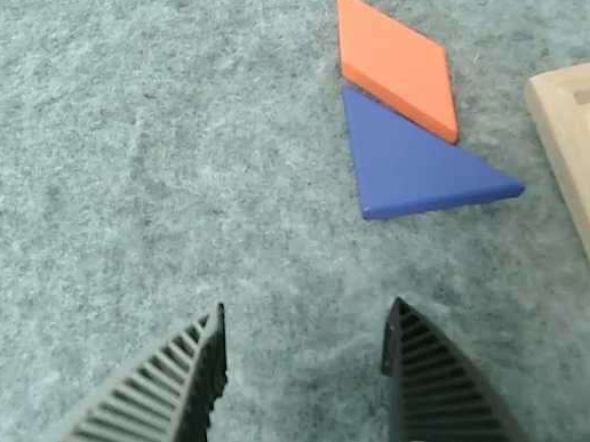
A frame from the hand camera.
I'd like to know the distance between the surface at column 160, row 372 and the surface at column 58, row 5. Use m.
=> 0.19 metres
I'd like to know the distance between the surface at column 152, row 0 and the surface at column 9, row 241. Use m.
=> 0.11 metres
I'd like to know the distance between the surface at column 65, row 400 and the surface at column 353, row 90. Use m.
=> 0.14 metres
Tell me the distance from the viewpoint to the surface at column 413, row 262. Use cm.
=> 16 centimetres
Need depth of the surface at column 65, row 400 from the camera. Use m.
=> 0.16 metres
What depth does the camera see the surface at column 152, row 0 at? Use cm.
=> 22 centimetres
